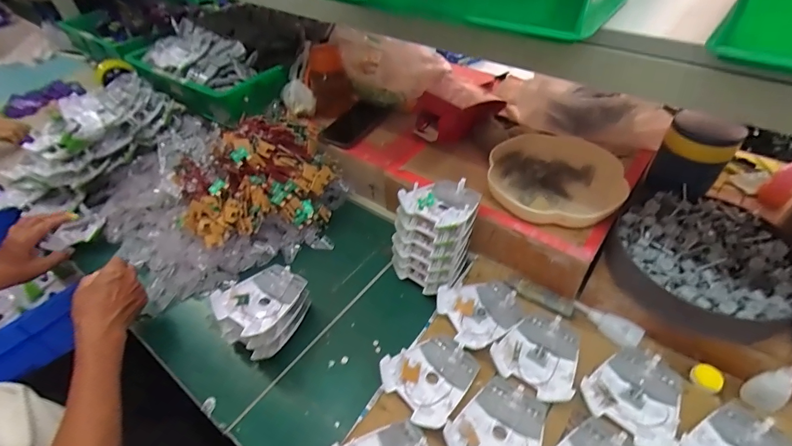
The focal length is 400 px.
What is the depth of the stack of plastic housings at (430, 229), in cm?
59.0
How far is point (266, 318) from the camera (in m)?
0.522
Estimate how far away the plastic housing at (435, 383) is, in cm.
49.7
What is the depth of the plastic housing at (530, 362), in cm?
50.9
